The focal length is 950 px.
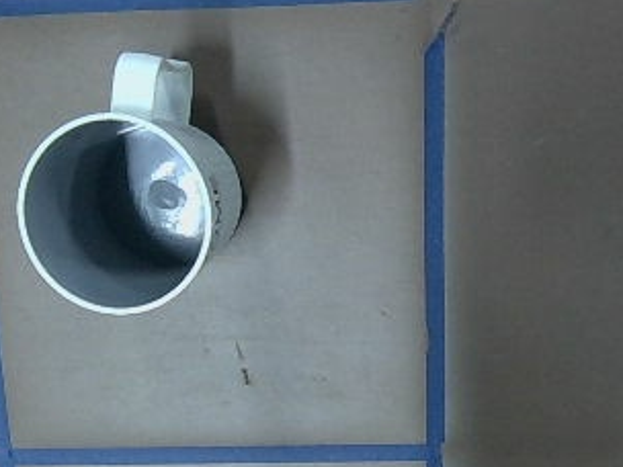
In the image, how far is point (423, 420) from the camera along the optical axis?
1.656 ft

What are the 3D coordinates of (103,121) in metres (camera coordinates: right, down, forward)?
(-0.090, -0.048, 0.423)

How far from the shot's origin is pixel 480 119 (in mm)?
480

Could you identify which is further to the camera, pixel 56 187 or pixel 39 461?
pixel 39 461

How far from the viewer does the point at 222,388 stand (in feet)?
1.682

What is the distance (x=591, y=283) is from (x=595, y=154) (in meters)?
0.066

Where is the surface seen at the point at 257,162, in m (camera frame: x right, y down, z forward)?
(-0.028, -0.036, 0.494)

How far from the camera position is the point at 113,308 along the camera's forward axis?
416mm

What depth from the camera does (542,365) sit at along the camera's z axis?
49.5cm

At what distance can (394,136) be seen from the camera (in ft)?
1.591

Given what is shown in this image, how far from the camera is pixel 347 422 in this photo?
1.669 ft

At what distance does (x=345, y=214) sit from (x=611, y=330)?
152 mm

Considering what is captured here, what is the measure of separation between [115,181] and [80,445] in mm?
149

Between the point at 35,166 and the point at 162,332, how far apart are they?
134mm

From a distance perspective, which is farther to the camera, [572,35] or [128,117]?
[572,35]

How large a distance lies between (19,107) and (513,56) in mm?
251

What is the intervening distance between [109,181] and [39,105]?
0.170ft

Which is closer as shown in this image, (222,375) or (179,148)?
(179,148)

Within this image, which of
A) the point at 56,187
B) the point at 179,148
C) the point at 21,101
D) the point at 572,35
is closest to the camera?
the point at 179,148

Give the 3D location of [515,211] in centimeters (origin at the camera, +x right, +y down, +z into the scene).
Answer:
(10.4, -1.1, 48.5)

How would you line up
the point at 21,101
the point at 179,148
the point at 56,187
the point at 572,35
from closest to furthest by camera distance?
the point at 179,148, the point at 56,187, the point at 572,35, the point at 21,101

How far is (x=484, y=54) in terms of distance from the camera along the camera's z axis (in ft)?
1.558

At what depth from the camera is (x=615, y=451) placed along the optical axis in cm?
49.7
